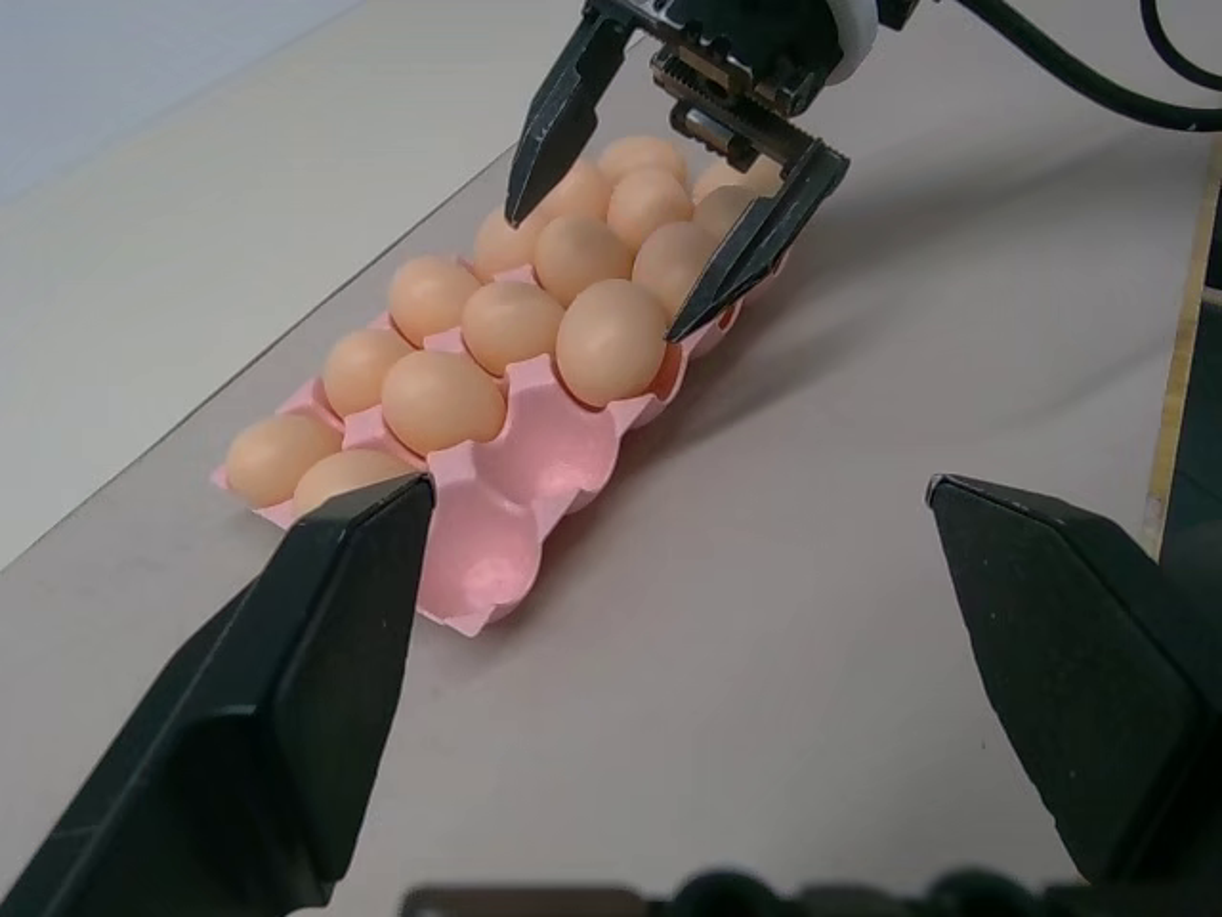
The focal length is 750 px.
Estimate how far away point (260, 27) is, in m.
0.70
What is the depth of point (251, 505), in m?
0.26
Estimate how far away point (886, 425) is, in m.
0.27
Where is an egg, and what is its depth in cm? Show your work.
Location: (611, 339)
Endpoints: (556, 343), (665, 343)
Apparent size = 665 - 556 = 109 px
Physical size ≈ 3.8 cm
Distance = focal length × physical size / apparent size = 750 × 3.8 / 109 = 26.1 cm
